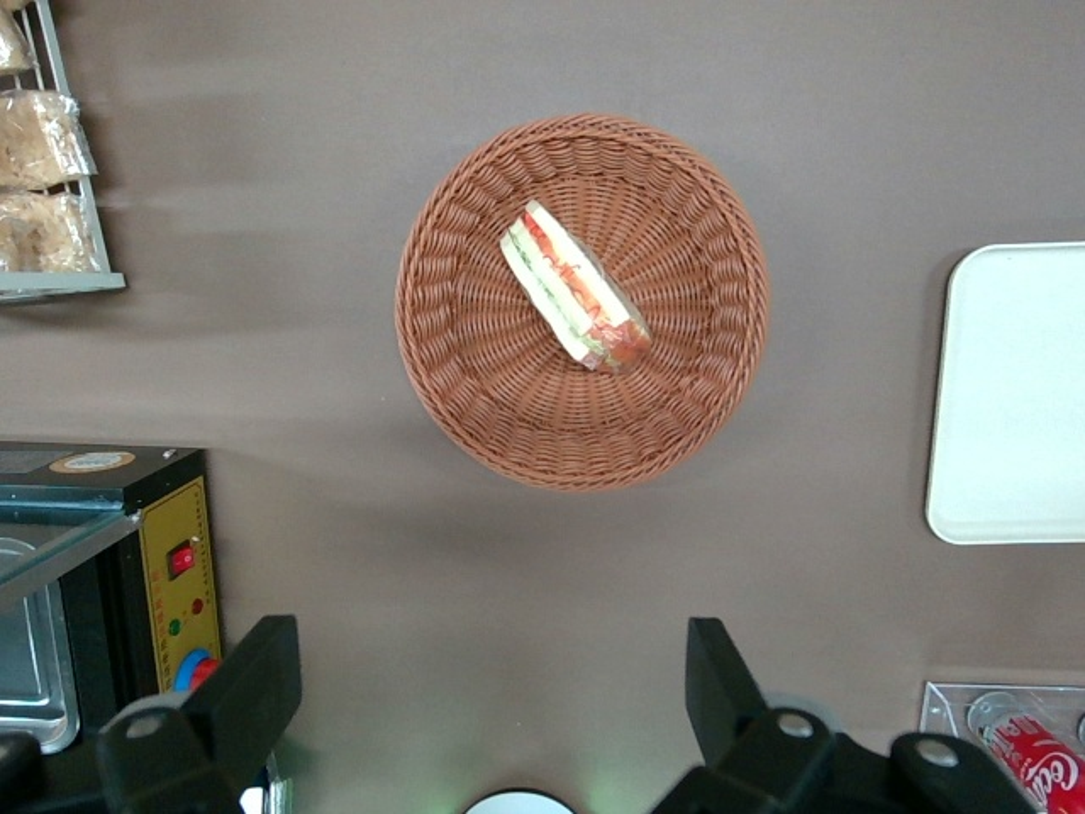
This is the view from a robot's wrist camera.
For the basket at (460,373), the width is 29 cm.
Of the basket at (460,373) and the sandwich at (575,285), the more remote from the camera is the basket.
